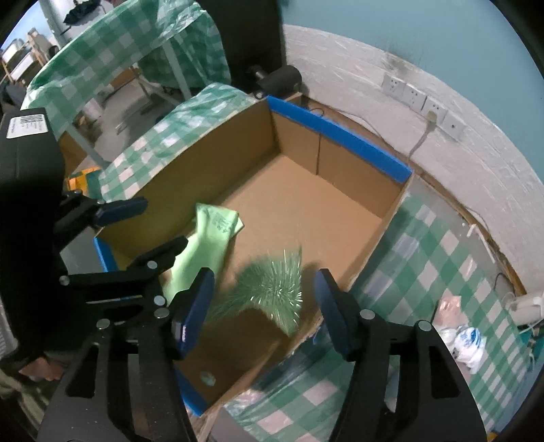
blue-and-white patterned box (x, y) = not in view
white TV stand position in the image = not in view
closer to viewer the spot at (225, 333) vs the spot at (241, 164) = the spot at (225, 333)
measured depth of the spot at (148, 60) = 495 mm
